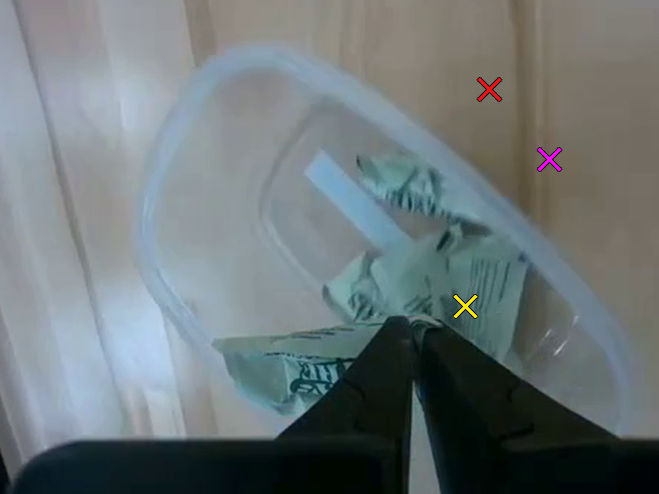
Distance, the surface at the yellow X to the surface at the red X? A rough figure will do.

approx. 0.07 m

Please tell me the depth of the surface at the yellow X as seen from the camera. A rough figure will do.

approx. 0.14 m

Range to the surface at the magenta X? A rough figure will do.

approx. 0.14 m

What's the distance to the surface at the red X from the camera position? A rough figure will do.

approx. 0.14 m

